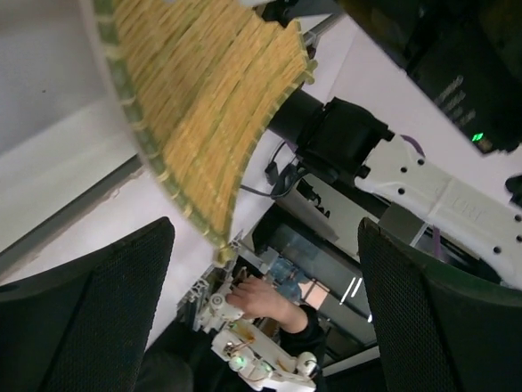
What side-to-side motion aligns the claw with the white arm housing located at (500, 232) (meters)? 0.215 m right
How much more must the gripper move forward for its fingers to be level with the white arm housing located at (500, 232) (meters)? 0.090 m
